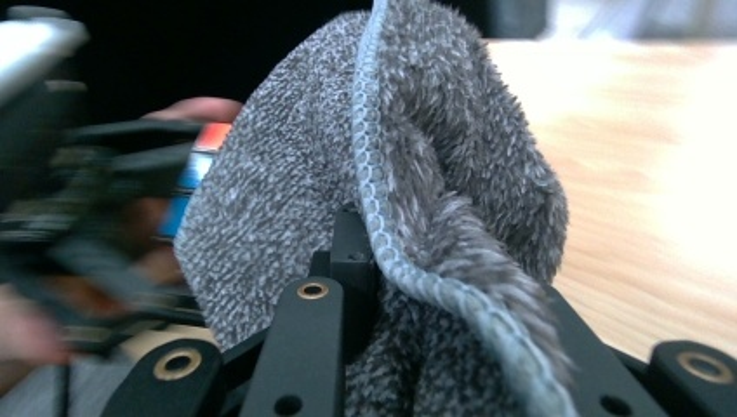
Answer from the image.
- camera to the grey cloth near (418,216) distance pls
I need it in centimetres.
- 8.7 centimetres from the camera.
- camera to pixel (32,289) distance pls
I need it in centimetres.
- 13.3 centimetres from the camera.
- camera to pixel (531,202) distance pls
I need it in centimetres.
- 11.3 centimetres from the camera.
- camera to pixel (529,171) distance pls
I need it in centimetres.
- 11.5 centimetres from the camera.
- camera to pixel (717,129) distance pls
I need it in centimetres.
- 32.2 centimetres from the camera.
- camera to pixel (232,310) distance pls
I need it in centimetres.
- 10.6 centimetres from the camera.
